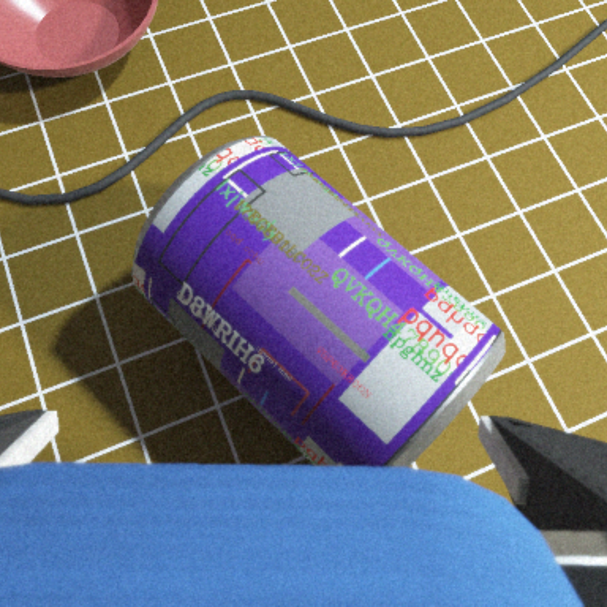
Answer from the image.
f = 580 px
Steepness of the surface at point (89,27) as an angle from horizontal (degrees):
0
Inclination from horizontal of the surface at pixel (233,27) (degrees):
0
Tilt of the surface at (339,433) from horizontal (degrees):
49
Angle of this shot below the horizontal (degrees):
70
